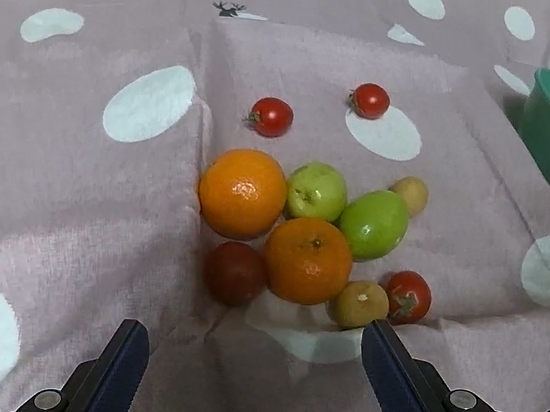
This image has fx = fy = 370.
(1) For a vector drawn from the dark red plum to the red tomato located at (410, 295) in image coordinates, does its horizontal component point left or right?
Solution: Right.
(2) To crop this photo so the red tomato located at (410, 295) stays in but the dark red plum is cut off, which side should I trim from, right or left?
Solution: Left.
